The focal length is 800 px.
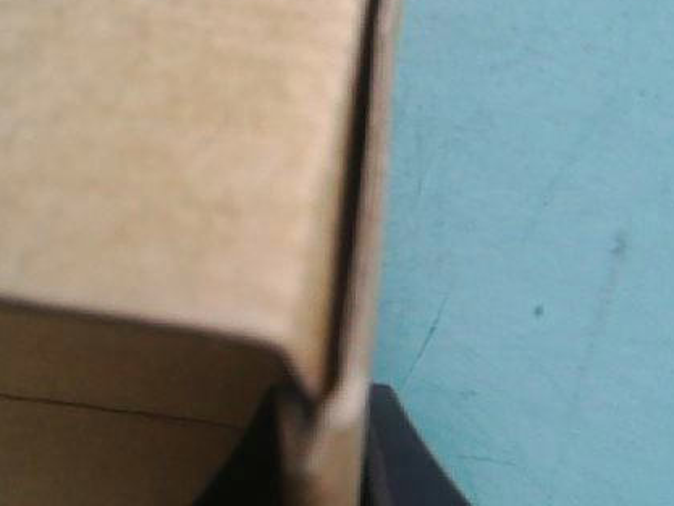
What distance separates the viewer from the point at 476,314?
281 millimetres

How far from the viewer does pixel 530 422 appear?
274mm

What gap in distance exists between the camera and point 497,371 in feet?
0.91

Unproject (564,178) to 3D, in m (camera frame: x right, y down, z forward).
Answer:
(0.082, -0.027, 0.289)

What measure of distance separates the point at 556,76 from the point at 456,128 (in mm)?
42

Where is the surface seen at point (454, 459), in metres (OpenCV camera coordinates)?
(0.040, 0.070, 0.272)

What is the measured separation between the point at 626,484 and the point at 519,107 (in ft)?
0.44

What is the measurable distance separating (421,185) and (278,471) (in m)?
0.21

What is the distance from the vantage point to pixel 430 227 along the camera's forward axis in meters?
0.29

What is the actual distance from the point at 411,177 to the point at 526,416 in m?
0.09

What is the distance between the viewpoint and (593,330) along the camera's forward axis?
27.9cm

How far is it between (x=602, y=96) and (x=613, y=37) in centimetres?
2.3

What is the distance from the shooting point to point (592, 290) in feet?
0.93

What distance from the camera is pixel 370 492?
0.09 m

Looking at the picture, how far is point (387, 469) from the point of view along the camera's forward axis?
0.09 metres

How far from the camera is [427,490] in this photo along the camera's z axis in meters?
0.09

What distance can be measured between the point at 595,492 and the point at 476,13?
17.5 centimetres

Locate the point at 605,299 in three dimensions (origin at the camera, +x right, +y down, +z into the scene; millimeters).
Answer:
(93, 16, 281)
